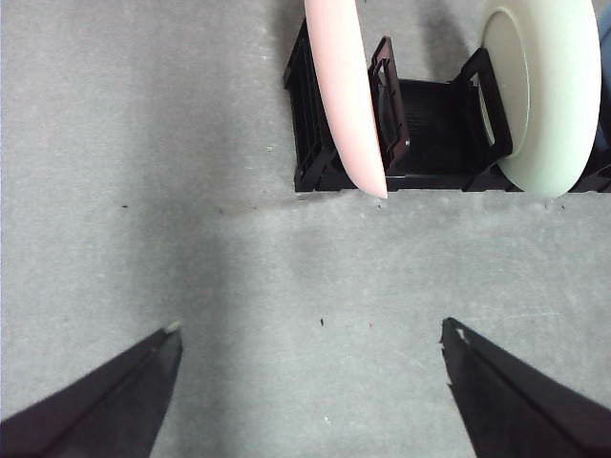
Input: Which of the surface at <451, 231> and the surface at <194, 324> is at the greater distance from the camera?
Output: the surface at <451, 231>
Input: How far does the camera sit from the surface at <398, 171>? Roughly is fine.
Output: 39 cm
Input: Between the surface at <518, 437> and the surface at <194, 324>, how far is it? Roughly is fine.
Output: 28 cm
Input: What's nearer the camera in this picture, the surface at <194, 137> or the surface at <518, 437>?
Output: the surface at <518, 437>
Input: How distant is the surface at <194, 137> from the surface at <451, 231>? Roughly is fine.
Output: 25 cm
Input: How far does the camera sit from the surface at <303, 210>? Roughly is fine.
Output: 38 cm
